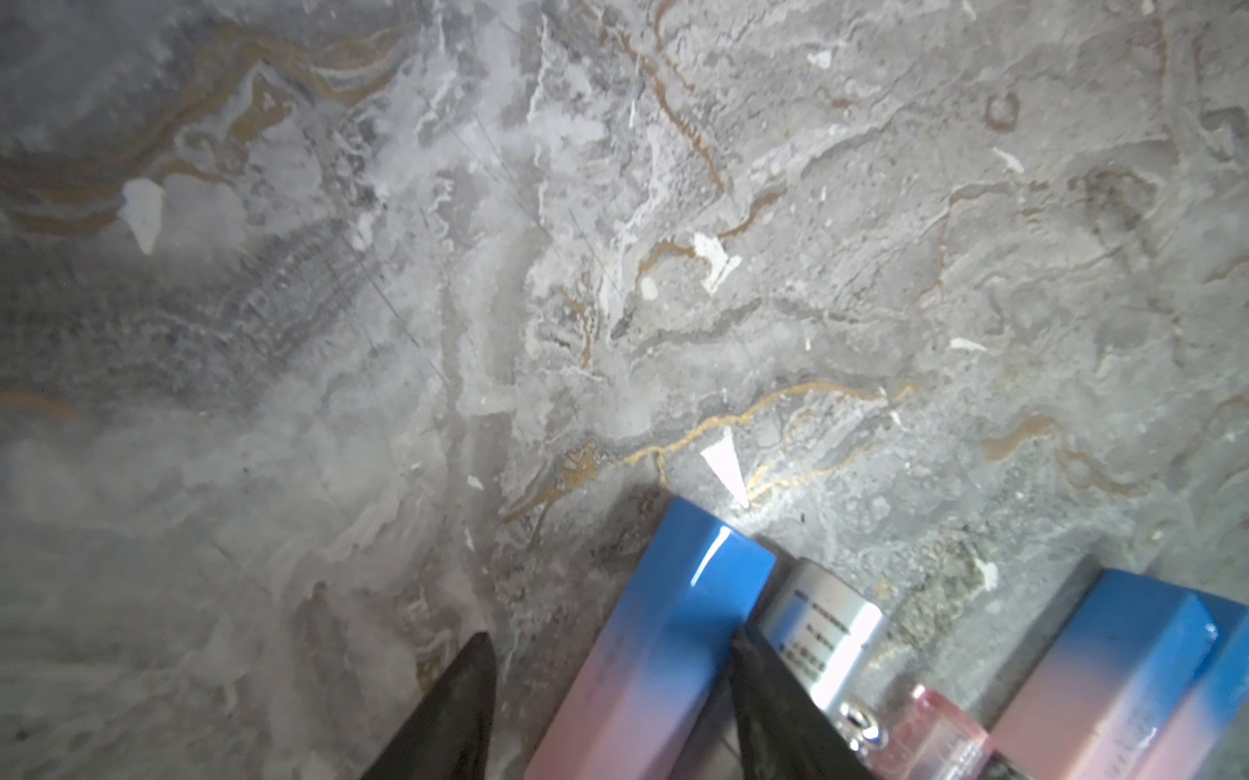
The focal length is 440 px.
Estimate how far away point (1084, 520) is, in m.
0.14
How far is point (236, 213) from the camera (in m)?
0.08
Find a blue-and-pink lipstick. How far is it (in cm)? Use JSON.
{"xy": [676, 609], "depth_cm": 9.0}
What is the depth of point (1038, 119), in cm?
13.2
